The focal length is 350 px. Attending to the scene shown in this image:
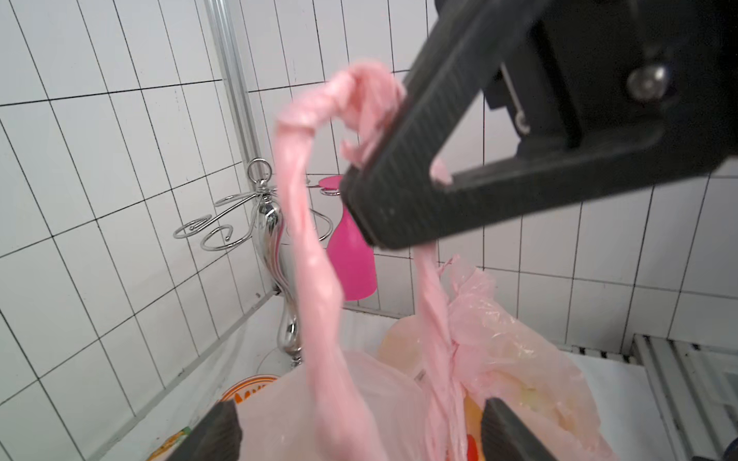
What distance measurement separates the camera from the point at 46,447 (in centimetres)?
46.3

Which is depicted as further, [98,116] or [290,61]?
[290,61]

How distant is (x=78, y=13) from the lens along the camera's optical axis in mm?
445

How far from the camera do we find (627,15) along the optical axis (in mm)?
69

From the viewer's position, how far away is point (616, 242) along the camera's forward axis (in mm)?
553

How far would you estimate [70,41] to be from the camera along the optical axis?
0.441 metres

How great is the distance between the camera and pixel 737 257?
1.673ft

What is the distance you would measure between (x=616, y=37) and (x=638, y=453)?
522mm

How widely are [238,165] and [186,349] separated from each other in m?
0.357

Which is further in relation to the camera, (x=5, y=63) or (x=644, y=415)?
(x=644, y=415)

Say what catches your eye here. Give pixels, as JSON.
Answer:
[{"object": "chrome rack", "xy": [258, 222]}]

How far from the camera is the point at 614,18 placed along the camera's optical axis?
0.233 feet

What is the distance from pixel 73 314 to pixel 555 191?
24.70 inches

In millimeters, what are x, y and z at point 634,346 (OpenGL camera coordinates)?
(424, -174, -595)

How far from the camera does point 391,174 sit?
66 mm

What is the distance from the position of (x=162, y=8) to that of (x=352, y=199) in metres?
0.683

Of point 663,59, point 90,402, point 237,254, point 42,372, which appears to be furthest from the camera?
point 237,254

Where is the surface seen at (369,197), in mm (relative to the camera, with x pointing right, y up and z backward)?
(0, 6, -66)
